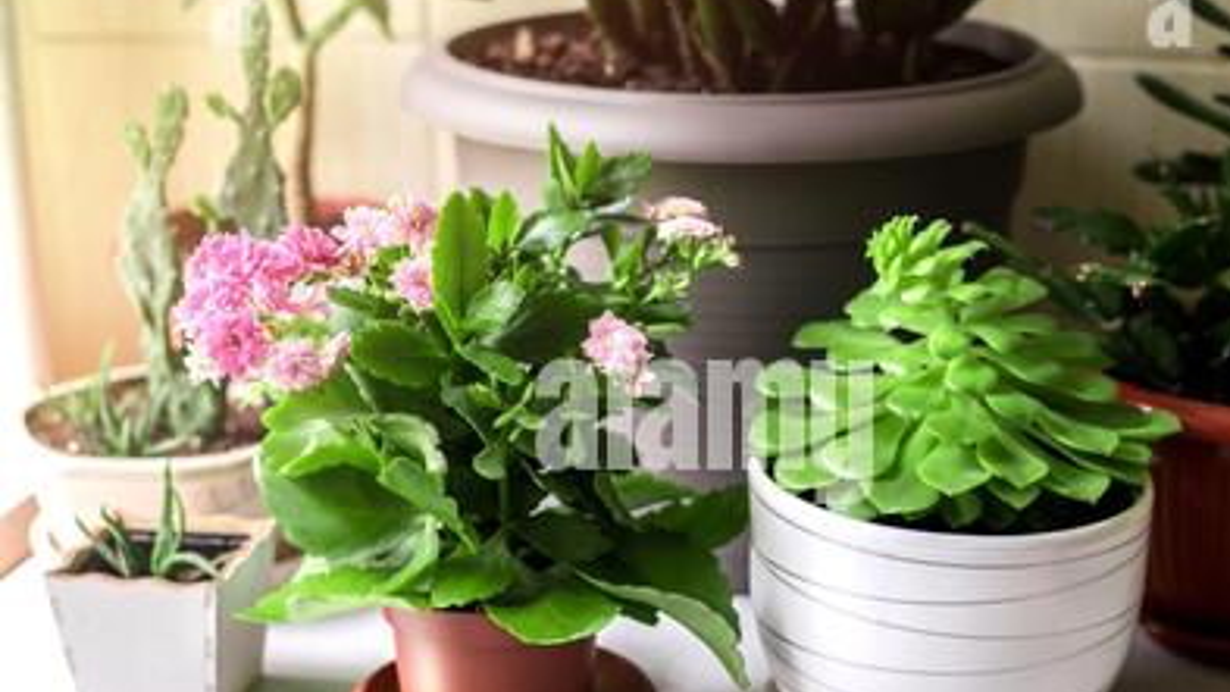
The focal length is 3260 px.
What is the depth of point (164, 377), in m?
1.405
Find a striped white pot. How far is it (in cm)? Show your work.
Location: (943, 630)
Endpoints: (755, 612), (1128, 646)
Apparent size = √((1128 − 755)² + (646 − 612)²) = 375 px
Physical size ≈ 13.5 cm
Distance from the camera = focal length × physical size / apparent size = 3260 × 13.5 / 375 = 117.4 cm
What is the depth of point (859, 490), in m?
1.182
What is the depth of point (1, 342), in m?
1.489
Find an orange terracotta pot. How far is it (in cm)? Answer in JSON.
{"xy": [489, 687], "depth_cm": 121.7}
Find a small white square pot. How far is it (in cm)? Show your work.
Location: (164, 637)
Endpoints: (73, 671), (267, 583)
Apparent size = √((267 − 73)² + (671 − 583)²) = 213 px
Physical size ≈ 8.2 cm
Distance from the camera = focal length × physical size / apparent size = 3260 × 8.2 / 213 = 125.5 cm
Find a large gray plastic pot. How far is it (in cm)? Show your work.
Location: (768, 167)
Endpoints: (411, 111), (1018, 180)
Apparent size = √((1018 − 411)² + (180 − 111)²) = 611 px
Physical size ≈ 24.2 cm
Distance from the camera = focal length × physical size / apparent size = 3260 × 24.2 / 611 = 129.1 cm
